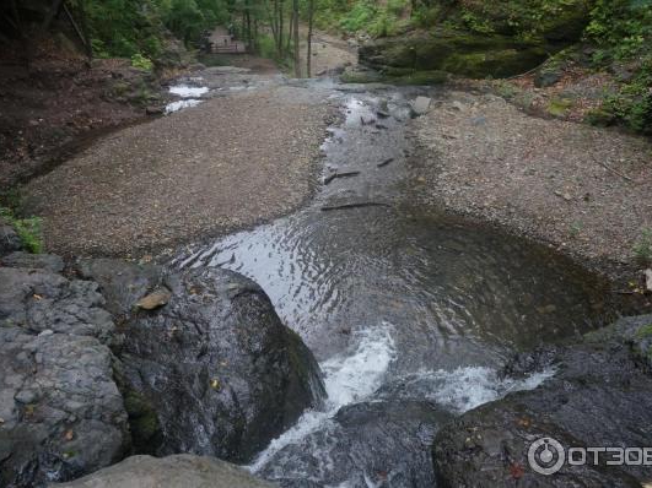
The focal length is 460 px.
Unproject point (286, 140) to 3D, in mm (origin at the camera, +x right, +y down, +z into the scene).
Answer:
(-1199, -3192, 14272)

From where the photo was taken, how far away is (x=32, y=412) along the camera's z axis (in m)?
4.24

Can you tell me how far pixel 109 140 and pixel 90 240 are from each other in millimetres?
5726

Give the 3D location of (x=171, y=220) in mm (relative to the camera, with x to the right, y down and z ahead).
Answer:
(-3498, -543, 10611)

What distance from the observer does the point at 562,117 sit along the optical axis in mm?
14184

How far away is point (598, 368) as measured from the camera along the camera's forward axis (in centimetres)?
595

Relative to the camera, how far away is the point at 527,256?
939 centimetres

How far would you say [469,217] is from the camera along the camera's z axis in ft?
35.2

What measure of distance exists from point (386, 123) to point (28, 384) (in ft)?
44.7

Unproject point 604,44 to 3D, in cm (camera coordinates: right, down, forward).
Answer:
(981, -702, 1590)

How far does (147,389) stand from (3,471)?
1872 mm

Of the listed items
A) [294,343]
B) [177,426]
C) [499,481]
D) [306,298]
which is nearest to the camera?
[499,481]

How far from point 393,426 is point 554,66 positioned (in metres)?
16.1

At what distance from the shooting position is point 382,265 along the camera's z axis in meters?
9.49

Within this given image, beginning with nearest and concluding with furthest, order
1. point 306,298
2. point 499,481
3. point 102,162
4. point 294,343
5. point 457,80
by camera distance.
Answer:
1. point 499,481
2. point 294,343
3. point 306,298
4. point 102,162
5. point 457,80

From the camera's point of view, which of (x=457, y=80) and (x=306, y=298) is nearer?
(x=306, y=298)

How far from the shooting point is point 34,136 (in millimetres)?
13995

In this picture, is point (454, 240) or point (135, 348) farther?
point (454, 240)

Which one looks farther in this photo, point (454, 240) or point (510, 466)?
point (454, 240)

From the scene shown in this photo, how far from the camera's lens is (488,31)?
18.5m

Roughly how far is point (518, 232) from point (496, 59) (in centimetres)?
1117

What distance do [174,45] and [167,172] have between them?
53.8ft

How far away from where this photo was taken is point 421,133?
1478cm
